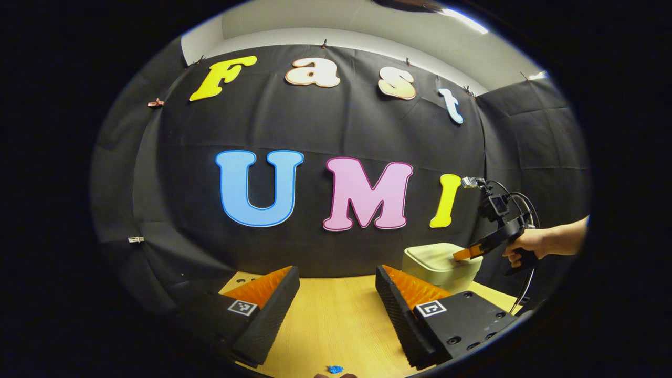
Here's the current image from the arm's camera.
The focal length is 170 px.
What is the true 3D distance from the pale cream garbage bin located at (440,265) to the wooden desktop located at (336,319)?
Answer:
Around 0.389 m.
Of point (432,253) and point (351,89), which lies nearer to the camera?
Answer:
Point (432,253).
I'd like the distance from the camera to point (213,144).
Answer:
Around 0.509 m.
